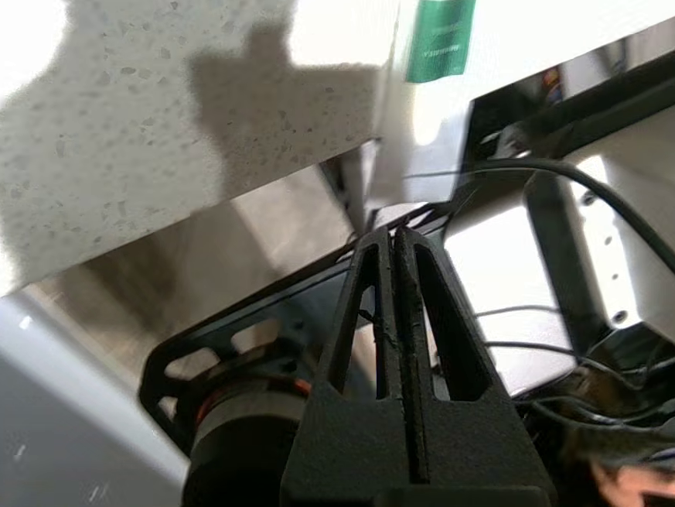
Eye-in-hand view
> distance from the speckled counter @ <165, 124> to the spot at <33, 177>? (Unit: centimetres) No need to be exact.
The speckled counter @ <165, 124> and the spot at <33, 177> sit about 6 centimetres from each other.
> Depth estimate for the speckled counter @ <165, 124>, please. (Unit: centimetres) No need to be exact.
The depth of the speckled counter @ <165, 124> is 20 centimetres.
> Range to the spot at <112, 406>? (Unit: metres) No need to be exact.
In this image, the depth of the spot at <112, 406> is roughly 0.67 metres.
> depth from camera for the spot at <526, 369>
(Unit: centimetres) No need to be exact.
Looking through the camera, the spot at <526, 369> is about 33 centimetres away.
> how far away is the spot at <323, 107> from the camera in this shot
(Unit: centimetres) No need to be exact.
From the viewpoint of this photo, the spot at <323, 107> is 20 centimetres away.
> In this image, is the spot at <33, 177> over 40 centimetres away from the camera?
no
